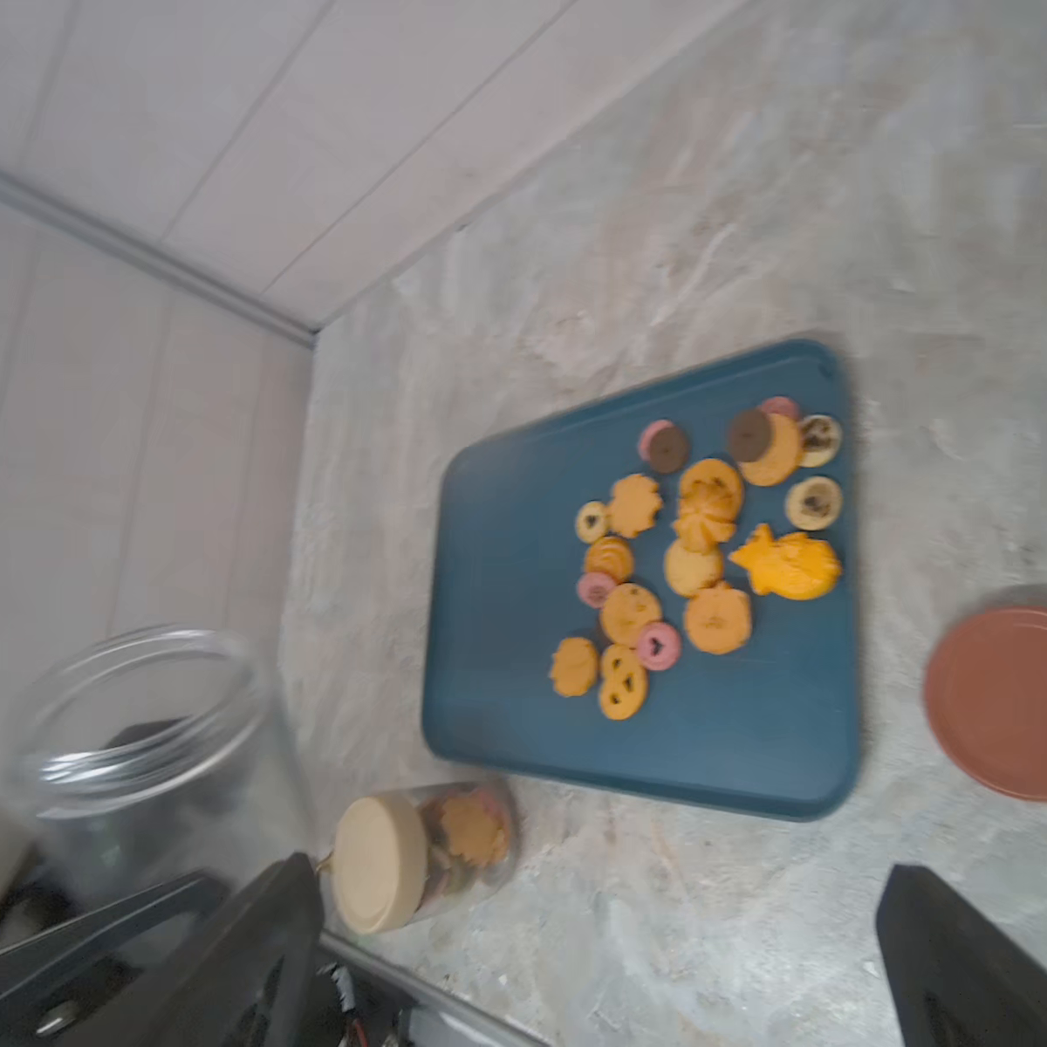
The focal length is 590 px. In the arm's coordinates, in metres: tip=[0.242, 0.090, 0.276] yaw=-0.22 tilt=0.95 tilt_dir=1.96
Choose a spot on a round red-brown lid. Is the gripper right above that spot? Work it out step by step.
Round red-brown lid: pixel (1032, 688)
Spot straight below the gripper: (929, 780)
Error right in the picture ≈ 0.050 m
Error up in the picture ≈ 0.042 m
Picture right, in the arm's axes = (cos(yaw), sin(yaw)) = (cos(-0.22), sin(-0.22)) = (0.976, -0.218)
Picture up, in the arm's axes = (-sin(yaw), cos(yaw)) = (0.218, 0.976)
Move = error right × picture right + error up × picture up = 0.050 × (0.976, -0.218) + 0.042 × (0.218, 0.976) = (0.058, 0.030) m
New position = tip + move = (0.242, 0.090) + (0.058, 0.030) = (0.300, 0.120) m
Length of the move = √(0.058² + 0.030²) = 0.065 m
Lined up (within 0.02 m)? 0.065 ≥ 0.02, so no
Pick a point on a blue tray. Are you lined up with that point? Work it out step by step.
Blue tray: pixel (741, 735)
Spot straight below the gripper: (929, 780)
Error right in the picture ≈ -0.101 m
Error up in the picture ≈ 0.019 m
Picture right, in the arm's axes = (cos(yaw), sin(yaw)) = (cos(-0.22), sin(-0.22)) = (0.976, -0.218)
Picture up, in the arm's axes = (-sin(yaw), cos(yaw)) = (0.218, 0.976)
Move = error right × picture right + error up × picture up = -0.101 × (0.976, -0.218) + 0.019 × (0.218, 0.976) = (-0.094, 0.041) m
New position = tip + move = (0.242, 0.090) + (-0.094, 0.041) = (0.148, 0.131) m
Length of the move = √((-0.094)² + 0.041²) = 0.103 m
Lined up (within 0.02 m)? 0.103 ≥ 0.02, so no
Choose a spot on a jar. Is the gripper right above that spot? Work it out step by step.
Jar: pixel (427, 845)
Spot straight below the gripper: (929, 780)
Error right in the picture ≈ -0.296 m
Error up in the picture ≈ -0.050 m
Picture right, in the arm's axes = (cos(yaw), sin(yaw)) = (cos(-0.22), sin(-0.22)) = (0.976, -0.218)
Picture up, in the arm's axes = (-sin(yaw), cos(yaw)) = (0.218, 0.976)
Move = error right × picture right + error up × picture up = -0.296 × (0.976, -0.218) + (-0.050) × (0.218, 0.976) = (-0.300, 0.016) m
New position = tip + move = (0.242, 0.090) + (-0.300, 0.016) = (-0.058, 0.106) m
Length of the move = √((-0.300)² + 0.016²) = 0.300 m
Lined up (within 0.02 m)? 0.300 ≥ 0.02, so no
